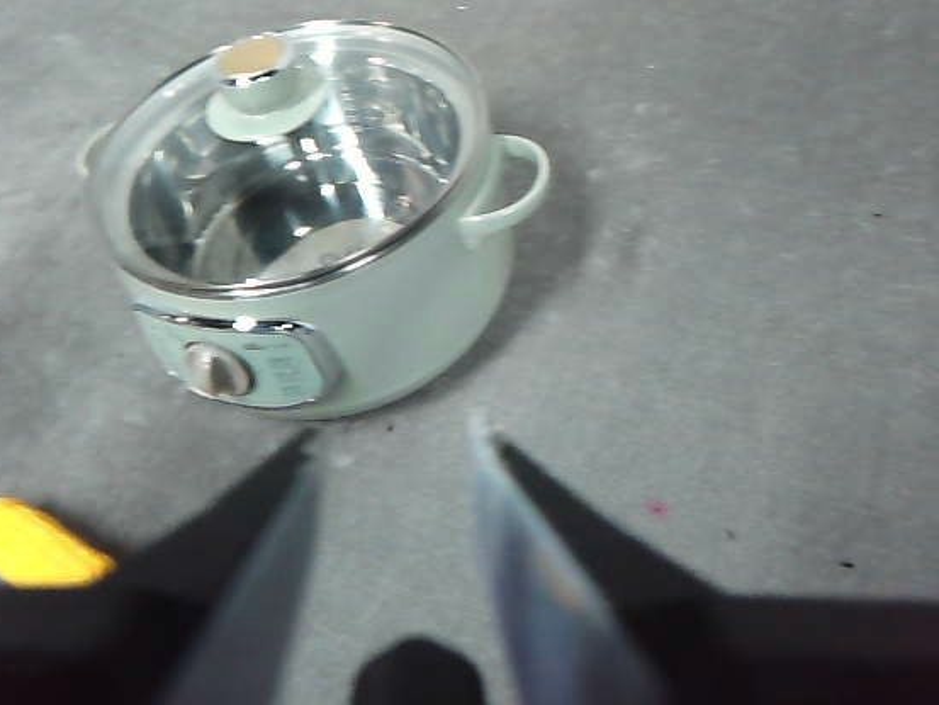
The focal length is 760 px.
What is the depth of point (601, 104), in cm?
62.0
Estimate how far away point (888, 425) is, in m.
0.41
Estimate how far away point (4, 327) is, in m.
0.58
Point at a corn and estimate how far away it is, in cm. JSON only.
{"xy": [29, 544], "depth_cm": 43.1}
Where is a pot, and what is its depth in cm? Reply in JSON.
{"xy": [347, 316], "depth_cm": 38.9}
